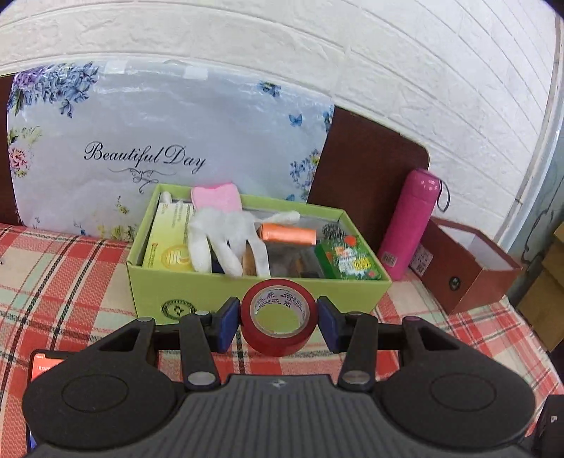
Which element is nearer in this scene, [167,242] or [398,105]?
[167,242]

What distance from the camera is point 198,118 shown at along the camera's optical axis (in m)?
0.29

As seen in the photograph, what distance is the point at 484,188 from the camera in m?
0.50

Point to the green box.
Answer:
(226, 296)

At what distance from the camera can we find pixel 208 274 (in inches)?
8.58

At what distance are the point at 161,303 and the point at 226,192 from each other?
16.4cm

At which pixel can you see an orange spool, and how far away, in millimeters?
(289, 234), 302 millimeters

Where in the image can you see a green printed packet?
(347, 259)

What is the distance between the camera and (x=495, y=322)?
41.2cm

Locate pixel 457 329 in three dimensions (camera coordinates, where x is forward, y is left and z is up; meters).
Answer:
(0.367, -0.318, -0.163)

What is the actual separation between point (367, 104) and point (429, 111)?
13.3 cm

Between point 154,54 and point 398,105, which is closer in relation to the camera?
point 154,54

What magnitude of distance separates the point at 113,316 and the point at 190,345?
22.9 centimetres

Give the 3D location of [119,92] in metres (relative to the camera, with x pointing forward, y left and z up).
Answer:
(0.243, 0.197, 0.180)

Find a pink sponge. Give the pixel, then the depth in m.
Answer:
(217, 197), 0.319 m

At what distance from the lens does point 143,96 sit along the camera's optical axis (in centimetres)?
25.5

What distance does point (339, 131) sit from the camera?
1.115 ft

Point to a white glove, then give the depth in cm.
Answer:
(226,240), 25.1 cm

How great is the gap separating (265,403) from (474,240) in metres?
0.76

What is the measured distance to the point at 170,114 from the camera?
0.28 m

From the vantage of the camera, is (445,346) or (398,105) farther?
(398,105)

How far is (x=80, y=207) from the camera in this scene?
1.014 feet
